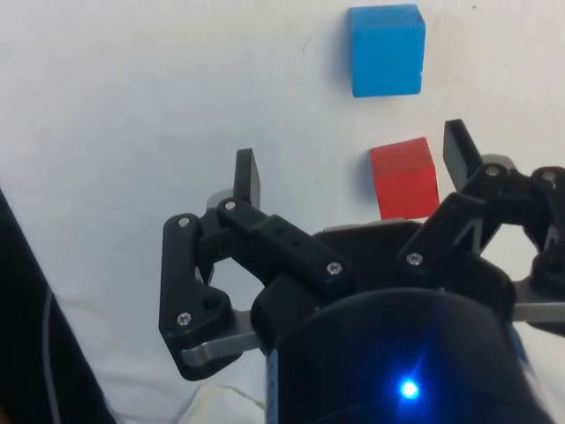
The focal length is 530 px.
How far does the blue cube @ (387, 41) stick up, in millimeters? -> about 51 millimeters
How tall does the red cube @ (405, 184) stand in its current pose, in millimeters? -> about 53 millimeters
